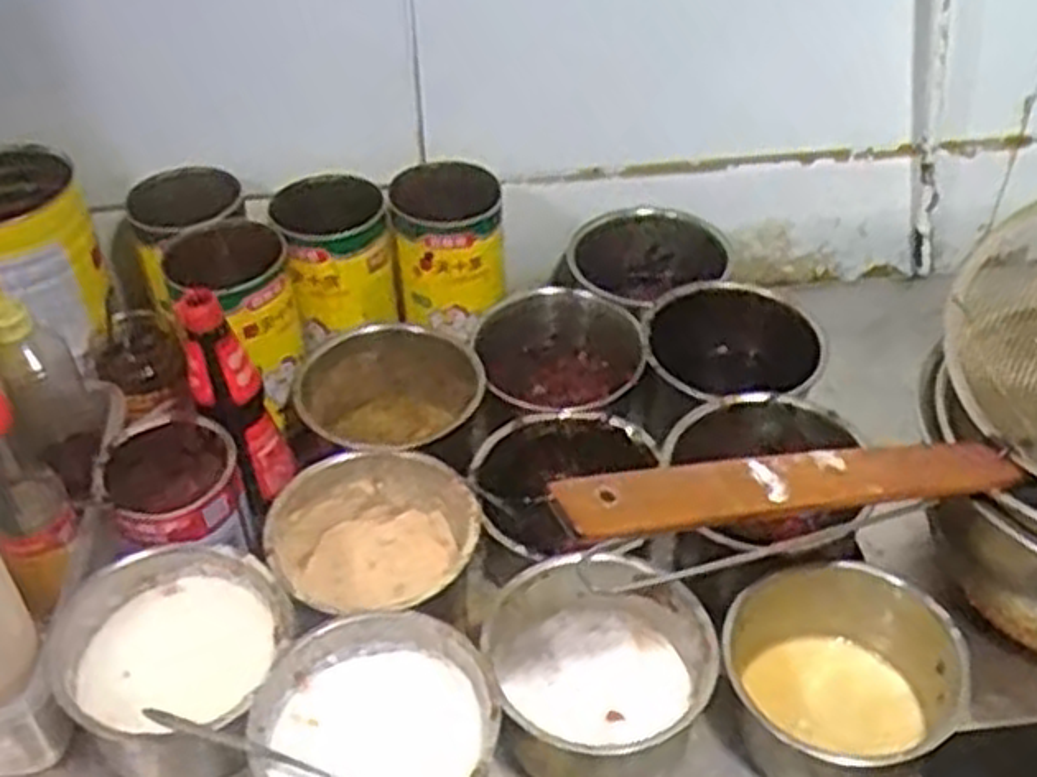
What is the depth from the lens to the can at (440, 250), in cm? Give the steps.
Opposite edges: (452, 160), (459, 338)
Actual size across the line of sight ≈ 16.2 cm
Apparent size = √((459 - 452)² + (338 - 160)²) = 178 px
Focal length ≈ 1090 px
Depth = focal length × actual size / apparent size = 1090 × 16.2 / 178 = 99.2 cm
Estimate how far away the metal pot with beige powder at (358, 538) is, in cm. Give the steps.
Opposite edges: (262, 538), (480, 538)
Actual size across the line of sight ≈ 16.8 cm
Apparent size = 480 - 262 = 218 px
Depth = focal length × actual size / apparent size = 1090 × 16.8 / 218 = 84.0 cm
